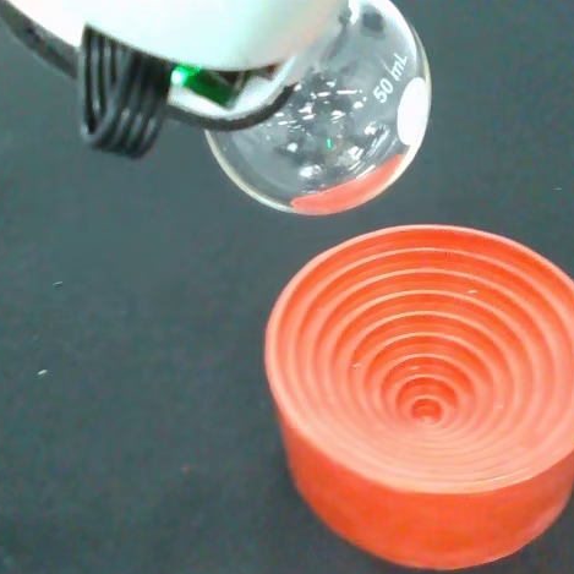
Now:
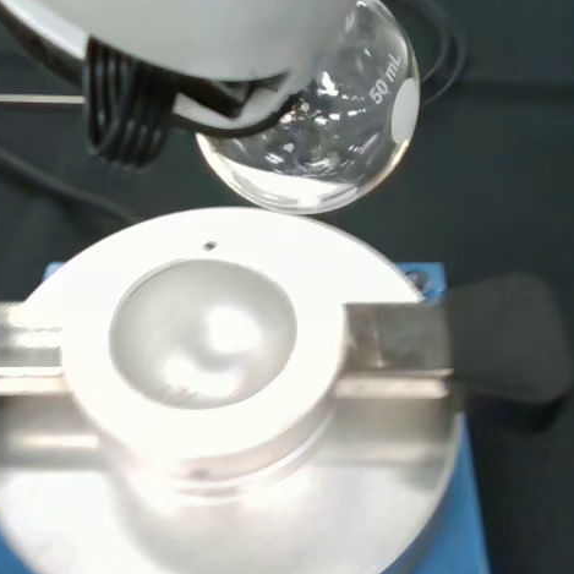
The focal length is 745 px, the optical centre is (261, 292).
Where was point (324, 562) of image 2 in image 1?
out of view
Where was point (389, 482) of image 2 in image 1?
out of view
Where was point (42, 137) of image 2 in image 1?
out of view
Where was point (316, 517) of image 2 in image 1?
out of view
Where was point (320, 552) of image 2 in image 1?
out of view
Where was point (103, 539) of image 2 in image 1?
out of view
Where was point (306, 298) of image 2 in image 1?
out of view
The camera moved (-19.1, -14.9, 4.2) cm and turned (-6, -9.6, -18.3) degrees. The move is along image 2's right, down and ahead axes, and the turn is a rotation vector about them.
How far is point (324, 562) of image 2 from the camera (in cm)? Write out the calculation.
Same point in image 1: out of view, so can't triangulate
Depth by eye ≈ 19.6 cm
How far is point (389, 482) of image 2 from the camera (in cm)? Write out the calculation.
Same point in image 1: out of view, so can't triangulate
Depth by eye ≈ 20.8 cm
